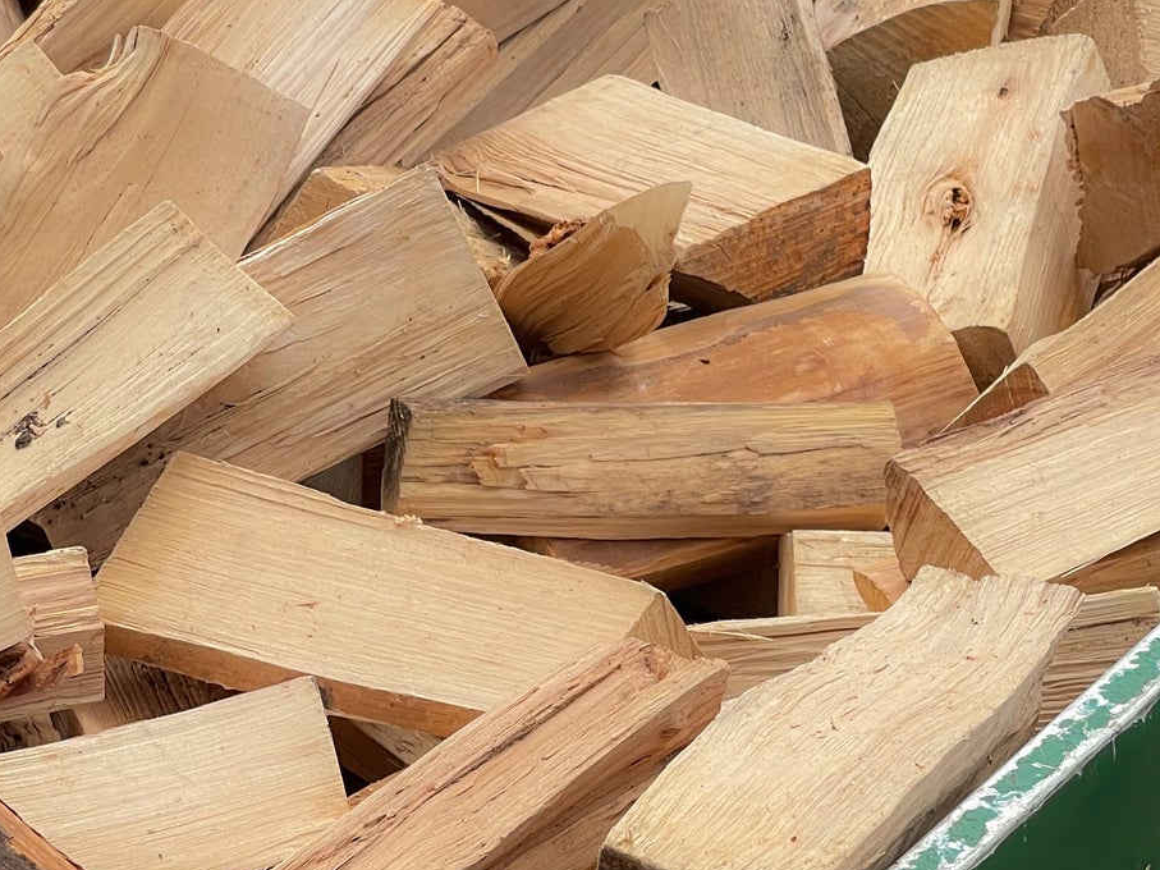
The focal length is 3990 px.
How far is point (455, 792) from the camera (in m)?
1.403
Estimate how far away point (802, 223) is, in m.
1.837
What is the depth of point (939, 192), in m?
1.860
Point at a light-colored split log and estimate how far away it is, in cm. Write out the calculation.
Pixel: (358, 603)
Edge pixels: (106, 564), (683, 648)
Size in pixels = sqrt((683 - 106)^2 + (648 - 564)^2) = 583 px
True size: about 23.0 cm
Distance from the camera = focal length * true size / size in pixels = 3990 * 23.0 / 583 = 157.4 cm
